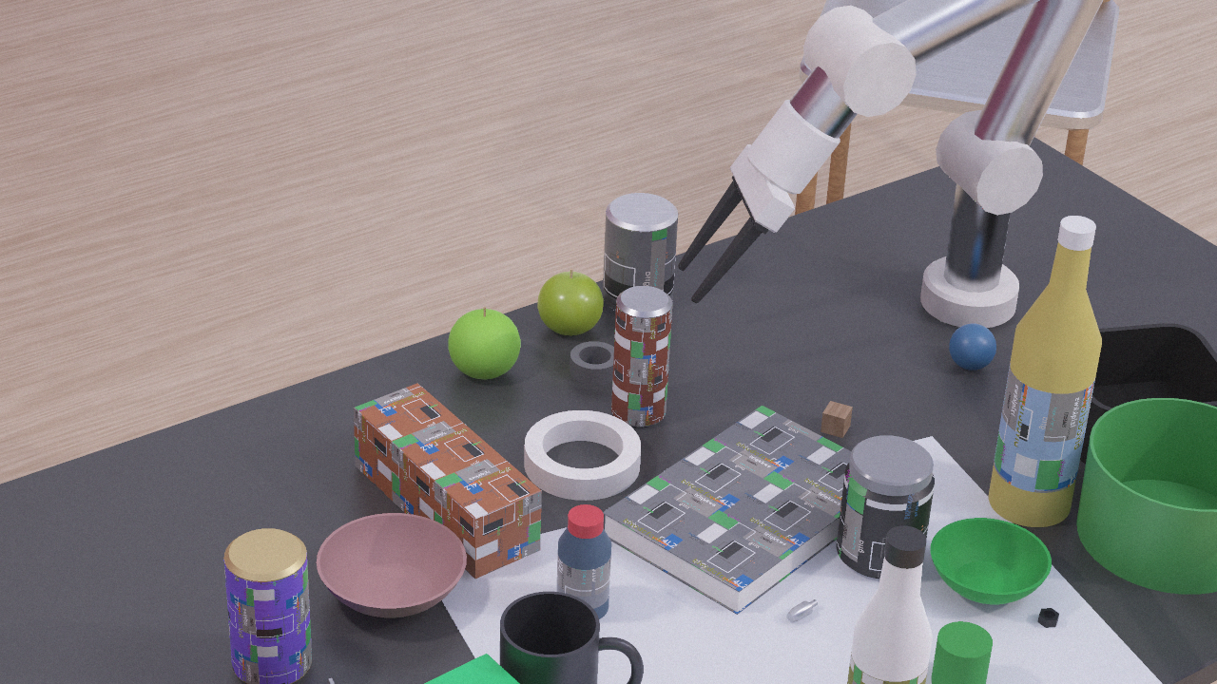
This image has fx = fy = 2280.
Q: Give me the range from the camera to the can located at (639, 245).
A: Approximately 2.30 meters
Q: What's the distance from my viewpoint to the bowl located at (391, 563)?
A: Approximately 2.00 meters
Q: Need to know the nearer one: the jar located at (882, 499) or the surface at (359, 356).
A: The jar located at (882, 499)
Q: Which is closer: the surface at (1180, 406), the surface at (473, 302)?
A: The surface at (1180, 406)
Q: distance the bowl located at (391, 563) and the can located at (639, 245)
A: Approximately 0.47 meters
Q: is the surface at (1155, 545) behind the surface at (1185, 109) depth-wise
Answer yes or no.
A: No
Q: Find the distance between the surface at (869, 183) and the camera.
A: Approximately 3.95 meters
